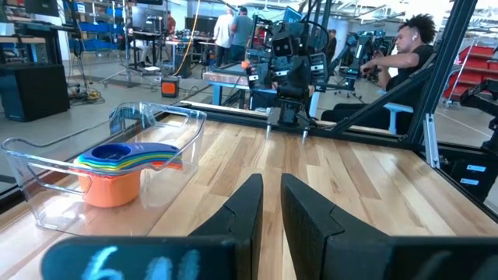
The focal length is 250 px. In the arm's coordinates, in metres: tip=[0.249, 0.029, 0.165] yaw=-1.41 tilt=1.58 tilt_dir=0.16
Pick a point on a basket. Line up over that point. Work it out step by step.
Basket: pixel (61, 183)
Where the gripper would land: below the picture
Gap right in the picture ≈ -0.297 m
Gap up in the picture ≈ 0.254 m
Picture right, in the arm's axes = (cos(yaw), sin(yaw)) = (cos(-1.41), sin(-1.41)) = (0.160, -0.987)
Picture up, in the arm's axes = (-sin(yaw), cos(yaw)) = (0.987, 0.160)
Move = gap right * picture right + gap up * picture up = -0.297 * (0.160, -0.987) + 0.254 * (0.987, 0.160) = (0.203, 0.334) m
New position = tip + move = (0.249, 0.029) + (0.203, 0.334) = (0.452, 0.363) m
Distance to move = sqrt(0.203^2 + 0.334^2) = 0.391 m
Lined up already (within 0.02 m)? 0.391 >= 0.02, so no
